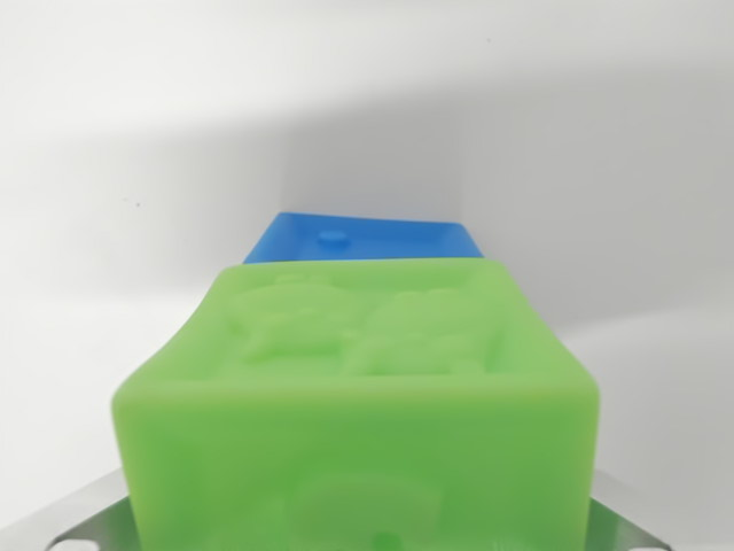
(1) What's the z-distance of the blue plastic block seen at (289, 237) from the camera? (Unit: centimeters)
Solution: 14.9 centimeters.
